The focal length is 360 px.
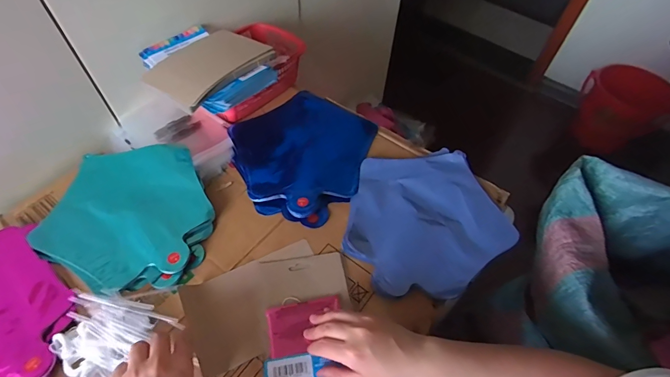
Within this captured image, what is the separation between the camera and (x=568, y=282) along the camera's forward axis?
1.561 feet

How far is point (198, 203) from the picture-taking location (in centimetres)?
51.5

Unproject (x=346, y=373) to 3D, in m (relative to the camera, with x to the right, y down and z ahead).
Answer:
(0.012, 0.198, 0.377)

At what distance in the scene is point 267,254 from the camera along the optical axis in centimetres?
48.9

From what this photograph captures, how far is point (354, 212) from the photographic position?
20.67 inches

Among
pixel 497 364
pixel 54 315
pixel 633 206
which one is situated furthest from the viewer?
pixel 633 206

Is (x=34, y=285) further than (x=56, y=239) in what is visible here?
No

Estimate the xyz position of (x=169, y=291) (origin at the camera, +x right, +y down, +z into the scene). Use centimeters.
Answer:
(-21.2, 13.2, 45.2)

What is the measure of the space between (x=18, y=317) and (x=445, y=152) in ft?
2.087

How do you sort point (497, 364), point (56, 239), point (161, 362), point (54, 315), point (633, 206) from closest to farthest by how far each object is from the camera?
1. point (161, 362)
2. point (497, 364)
3. point (54, 315)
4. point (56, 239)
5. point (633, 206)

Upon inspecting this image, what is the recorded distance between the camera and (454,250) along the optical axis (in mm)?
509

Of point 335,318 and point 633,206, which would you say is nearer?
point 335,318

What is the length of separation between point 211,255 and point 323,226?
16.3 centimetres

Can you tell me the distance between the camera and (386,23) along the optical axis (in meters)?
1.370

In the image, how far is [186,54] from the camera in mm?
591

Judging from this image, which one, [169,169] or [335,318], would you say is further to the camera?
[169,169]

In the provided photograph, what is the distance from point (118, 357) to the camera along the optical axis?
390 millimetres

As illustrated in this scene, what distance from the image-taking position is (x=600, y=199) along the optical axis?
58.6 centimetres

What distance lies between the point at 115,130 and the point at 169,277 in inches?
12.61

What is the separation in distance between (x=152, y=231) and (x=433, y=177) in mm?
426

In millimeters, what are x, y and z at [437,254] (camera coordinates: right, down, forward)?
(144, 93, 503)

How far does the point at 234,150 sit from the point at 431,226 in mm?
341
